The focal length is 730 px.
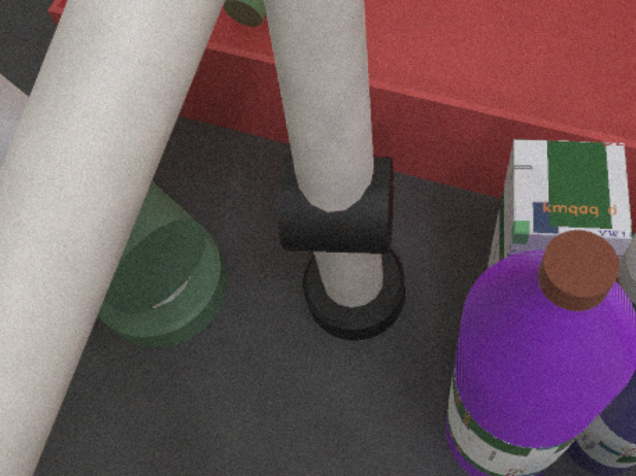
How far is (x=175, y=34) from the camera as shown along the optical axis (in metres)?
0.254

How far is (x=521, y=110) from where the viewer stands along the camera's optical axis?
0.693m

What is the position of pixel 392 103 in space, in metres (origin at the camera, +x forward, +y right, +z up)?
(0.590, 0.061, 0.110)

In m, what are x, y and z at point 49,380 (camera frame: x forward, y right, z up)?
(0.266, -0.096, -0.051)

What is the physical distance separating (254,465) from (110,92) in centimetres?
40.0

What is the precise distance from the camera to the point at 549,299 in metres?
0.300

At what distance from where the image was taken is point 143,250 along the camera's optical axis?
0.512 metres

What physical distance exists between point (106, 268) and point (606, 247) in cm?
19.5

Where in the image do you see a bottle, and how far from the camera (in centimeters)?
[539,357], 32.2 centimeters

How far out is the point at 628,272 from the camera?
505 mm

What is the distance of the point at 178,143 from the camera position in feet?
2.386

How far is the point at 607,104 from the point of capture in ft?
2.245

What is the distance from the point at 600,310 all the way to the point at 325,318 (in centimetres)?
30.7

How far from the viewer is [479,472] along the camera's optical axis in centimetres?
52.1
